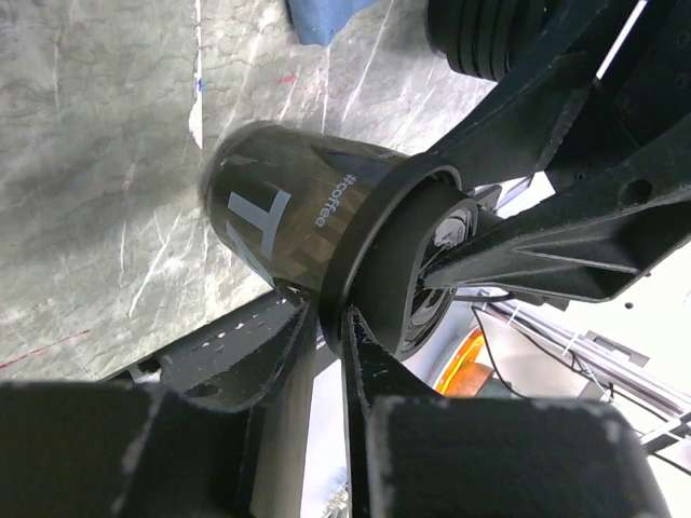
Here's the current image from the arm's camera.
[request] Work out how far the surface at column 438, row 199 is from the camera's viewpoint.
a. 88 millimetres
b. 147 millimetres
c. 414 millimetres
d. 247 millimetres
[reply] b
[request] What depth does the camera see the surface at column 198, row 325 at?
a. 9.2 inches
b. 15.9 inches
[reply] a
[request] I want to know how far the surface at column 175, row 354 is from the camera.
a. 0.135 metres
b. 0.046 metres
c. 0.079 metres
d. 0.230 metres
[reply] d
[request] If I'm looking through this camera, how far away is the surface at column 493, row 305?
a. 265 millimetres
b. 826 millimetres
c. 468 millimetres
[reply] b
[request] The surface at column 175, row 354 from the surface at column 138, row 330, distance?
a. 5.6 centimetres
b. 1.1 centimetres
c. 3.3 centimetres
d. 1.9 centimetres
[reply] c
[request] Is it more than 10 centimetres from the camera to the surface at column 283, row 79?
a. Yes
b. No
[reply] a
